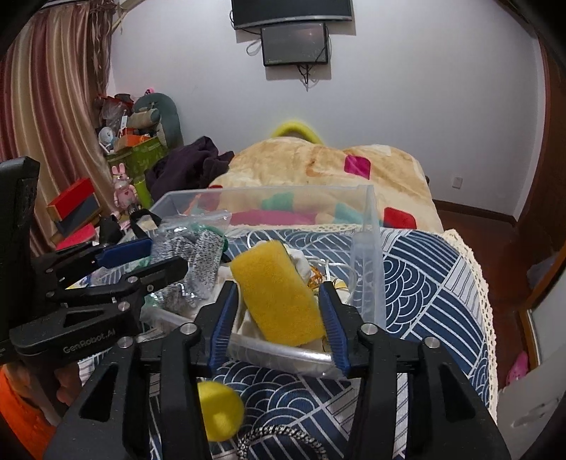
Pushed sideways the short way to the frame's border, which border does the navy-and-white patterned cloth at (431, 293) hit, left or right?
right

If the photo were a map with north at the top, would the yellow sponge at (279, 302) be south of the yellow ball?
no

